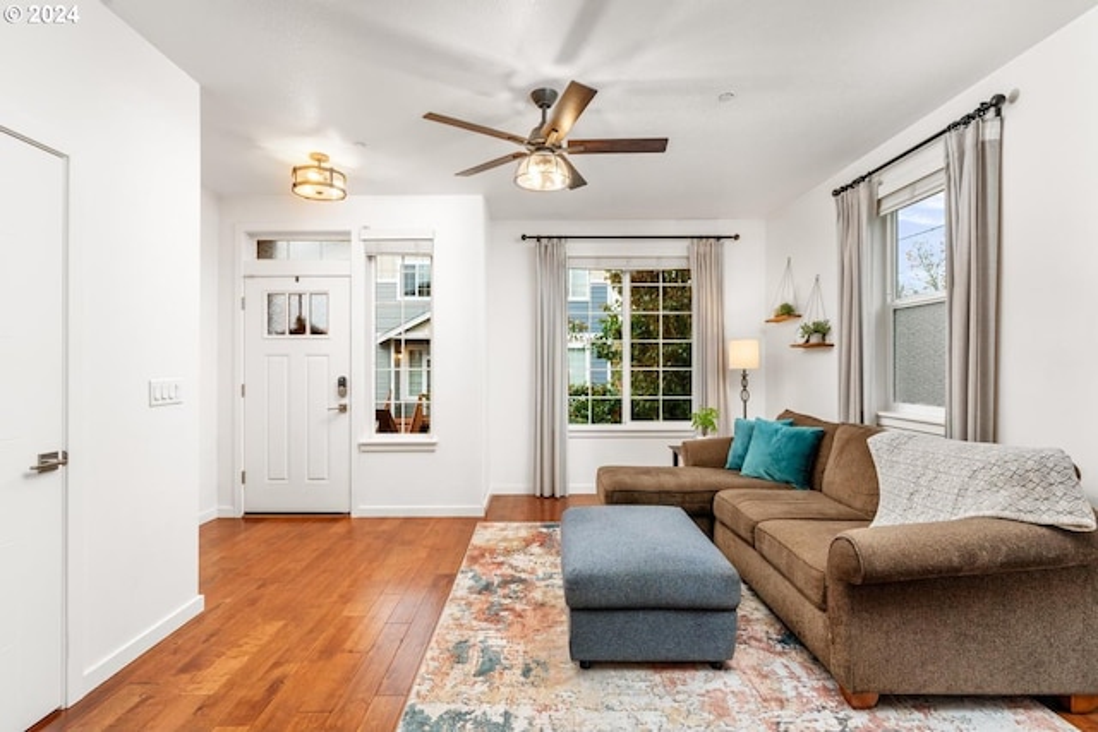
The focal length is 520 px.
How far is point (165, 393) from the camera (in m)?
2.443
